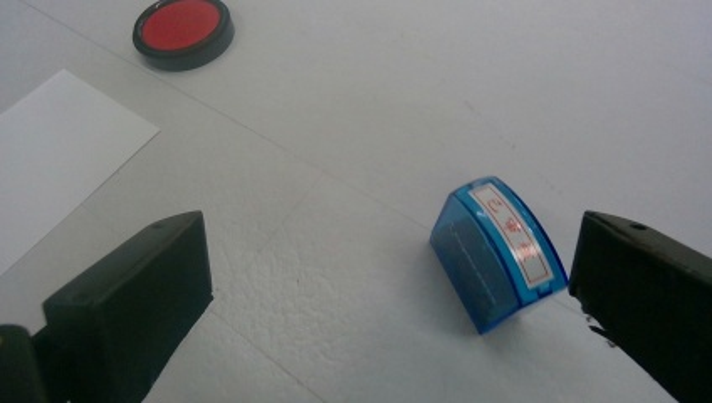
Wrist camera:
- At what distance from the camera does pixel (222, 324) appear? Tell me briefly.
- I'd say 0.170 m.
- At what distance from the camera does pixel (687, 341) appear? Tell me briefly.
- I'd say 0.063 m.
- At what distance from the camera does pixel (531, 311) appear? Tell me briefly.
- I'd say 0.163 m.
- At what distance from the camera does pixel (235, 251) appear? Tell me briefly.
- I'd say 0.186 m.
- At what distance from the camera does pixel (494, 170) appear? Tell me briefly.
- I'd say 0.198 m.
